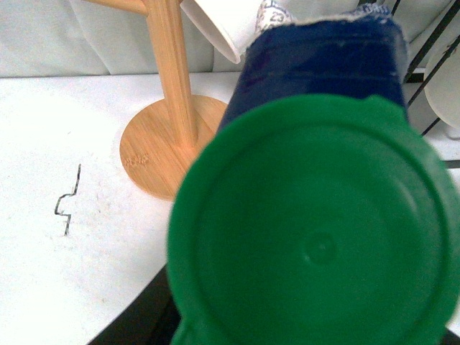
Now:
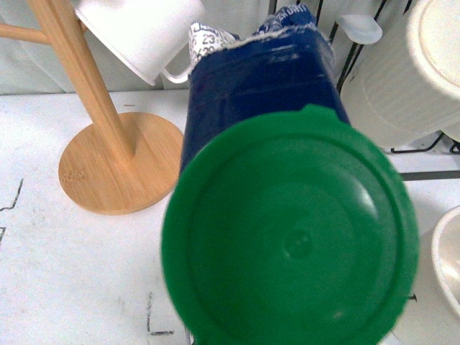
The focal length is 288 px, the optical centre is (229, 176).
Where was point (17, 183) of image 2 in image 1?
[75, 169]
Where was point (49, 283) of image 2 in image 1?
[125, 272]
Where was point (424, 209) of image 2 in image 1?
out of view
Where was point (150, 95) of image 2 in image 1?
[201, 78]
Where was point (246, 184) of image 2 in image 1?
moved
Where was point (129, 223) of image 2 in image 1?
hidden
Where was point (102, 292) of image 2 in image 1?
hidden
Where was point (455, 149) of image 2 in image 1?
out of view
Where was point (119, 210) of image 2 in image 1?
hidden
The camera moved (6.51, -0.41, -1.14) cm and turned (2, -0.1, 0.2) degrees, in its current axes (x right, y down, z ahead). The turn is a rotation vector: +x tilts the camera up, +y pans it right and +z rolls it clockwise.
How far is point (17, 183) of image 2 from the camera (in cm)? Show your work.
Match in image 1: (75, 169)
Lens distortion: small
Corrected for the turn = (75, 169) rotated by (-2, 0.1, -0.2) degrees = (76, 180)
Disparity in x = 76 - 17 = 59 px
Pixels from centre = 76 - 229 = -153 px
Depth = (focal length · move right - pixels from centre · move ahead) / disparity = (288 · 6.51 - (-153) · (-1.14)) / 59 = (1874.88 - 174.42) / 59 = 1700.46 / 59 = 28.8 cm
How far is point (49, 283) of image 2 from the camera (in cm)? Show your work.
Match in image 1: (125, 272)
Lens distortion: small
Corrected for the turn = (125, 272) rotated by (-2, 0.1, -0.2) degrees = (125, 284)
Disparity in x = 125 - 49 = 76 px
Pixels from centre = 125 - 229 = -104 px
Depth = (focal length · move right - pixels from centre · move ahead) / disparity = (288 · 6.51 - (-104) · (-1.14)) / 76 = (1874.88 - 118.56) / 76 = 1756.32 / 76 = 23.1 cm
